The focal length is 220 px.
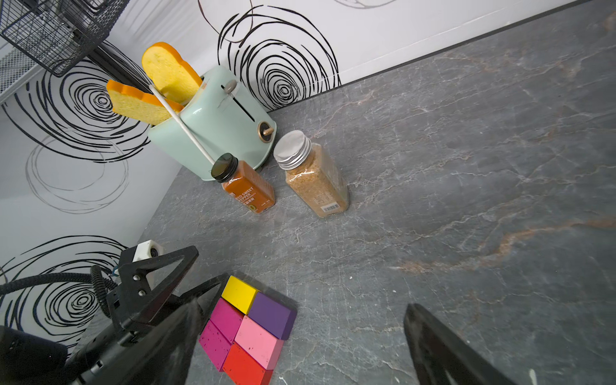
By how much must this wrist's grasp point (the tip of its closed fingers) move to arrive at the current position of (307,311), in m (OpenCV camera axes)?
(0.007, 0.080, 0.157)

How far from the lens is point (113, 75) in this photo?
616mm

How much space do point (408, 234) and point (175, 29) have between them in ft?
2.09

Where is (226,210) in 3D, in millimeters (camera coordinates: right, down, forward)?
(-156, 36, 446)

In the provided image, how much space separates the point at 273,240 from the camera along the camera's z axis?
33.5cm

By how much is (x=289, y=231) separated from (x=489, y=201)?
0.778 feet

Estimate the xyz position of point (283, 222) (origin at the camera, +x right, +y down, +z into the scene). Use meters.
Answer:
(-0.029, 0.046, 0.343)

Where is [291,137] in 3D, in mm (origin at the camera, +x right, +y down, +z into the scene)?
(-11, -56, 239)

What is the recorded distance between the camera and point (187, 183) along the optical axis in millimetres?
610

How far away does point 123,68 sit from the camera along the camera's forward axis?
2.020 ft

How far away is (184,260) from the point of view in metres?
0.25

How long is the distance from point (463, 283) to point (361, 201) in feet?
0.44

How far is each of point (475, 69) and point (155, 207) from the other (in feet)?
2.75

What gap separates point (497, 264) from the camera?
186 millimetres

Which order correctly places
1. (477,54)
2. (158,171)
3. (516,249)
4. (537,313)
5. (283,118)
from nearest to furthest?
(537,313) < (516,249) < (477,54) < (283,118) < (158,171)

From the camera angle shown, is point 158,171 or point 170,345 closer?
point 170,345

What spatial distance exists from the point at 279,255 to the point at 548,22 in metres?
0.45

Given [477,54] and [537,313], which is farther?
[477,54]

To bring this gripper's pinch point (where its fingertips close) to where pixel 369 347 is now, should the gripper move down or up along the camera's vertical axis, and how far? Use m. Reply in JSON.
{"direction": "down", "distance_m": 0.088}

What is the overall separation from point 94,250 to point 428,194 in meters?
0.79

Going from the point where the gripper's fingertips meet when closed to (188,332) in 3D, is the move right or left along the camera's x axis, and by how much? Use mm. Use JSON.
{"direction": "left", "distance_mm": 46}

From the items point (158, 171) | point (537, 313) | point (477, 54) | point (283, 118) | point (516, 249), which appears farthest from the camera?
point (158, 171)

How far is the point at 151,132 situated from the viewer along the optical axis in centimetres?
42.3

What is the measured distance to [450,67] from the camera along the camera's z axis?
1.047 feet

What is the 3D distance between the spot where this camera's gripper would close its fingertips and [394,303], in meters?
0.16

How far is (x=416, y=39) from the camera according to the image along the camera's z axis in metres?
0.38
